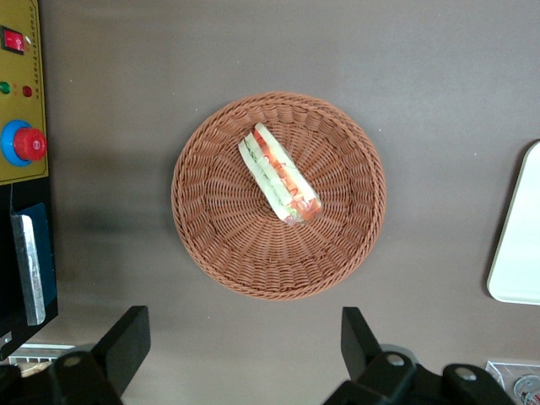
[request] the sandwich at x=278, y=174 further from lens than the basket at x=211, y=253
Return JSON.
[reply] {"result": false}
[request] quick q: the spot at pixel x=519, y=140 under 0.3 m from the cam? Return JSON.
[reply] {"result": false}
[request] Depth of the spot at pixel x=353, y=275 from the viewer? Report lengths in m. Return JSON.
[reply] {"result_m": 0.539}
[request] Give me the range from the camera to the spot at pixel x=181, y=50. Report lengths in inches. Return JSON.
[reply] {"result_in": 18.0}
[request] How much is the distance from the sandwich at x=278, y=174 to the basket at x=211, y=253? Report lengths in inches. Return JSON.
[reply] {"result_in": 6.8}
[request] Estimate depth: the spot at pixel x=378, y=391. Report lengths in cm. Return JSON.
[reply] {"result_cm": 8.7}
